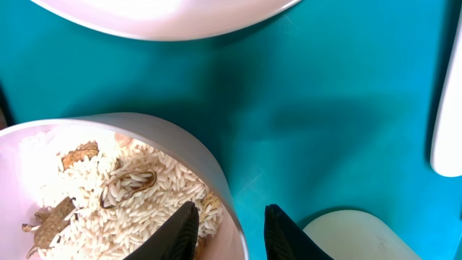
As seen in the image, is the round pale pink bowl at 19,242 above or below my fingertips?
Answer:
below
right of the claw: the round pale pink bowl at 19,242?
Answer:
nope
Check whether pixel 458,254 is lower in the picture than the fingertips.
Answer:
yep
